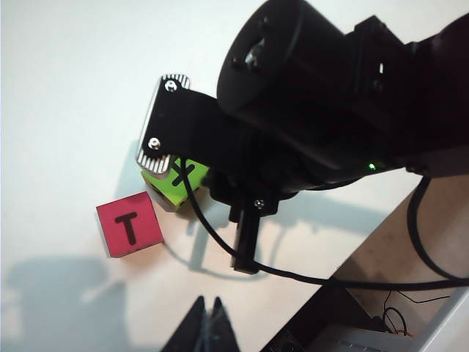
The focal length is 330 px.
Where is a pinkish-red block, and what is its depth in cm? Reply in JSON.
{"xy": [127, 219], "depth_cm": 32.8}
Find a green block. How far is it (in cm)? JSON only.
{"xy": [170, 187], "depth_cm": 34.3}
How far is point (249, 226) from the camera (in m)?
0.251
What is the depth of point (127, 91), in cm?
41.4
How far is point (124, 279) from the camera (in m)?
0.360
